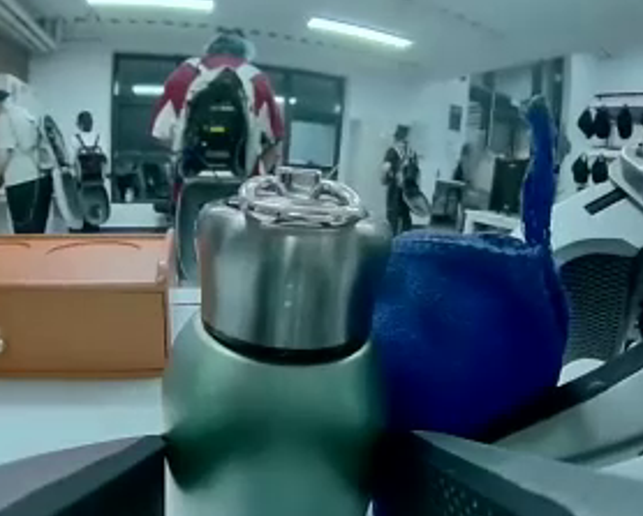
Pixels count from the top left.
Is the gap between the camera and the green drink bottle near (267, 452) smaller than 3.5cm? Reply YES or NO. NO.
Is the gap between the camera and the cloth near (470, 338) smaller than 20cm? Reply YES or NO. YES.
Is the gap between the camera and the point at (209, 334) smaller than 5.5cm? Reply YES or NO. NO.
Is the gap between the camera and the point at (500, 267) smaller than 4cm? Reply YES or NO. NO.
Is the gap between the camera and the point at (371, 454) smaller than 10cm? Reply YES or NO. YES.
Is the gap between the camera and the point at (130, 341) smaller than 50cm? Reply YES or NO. YES.
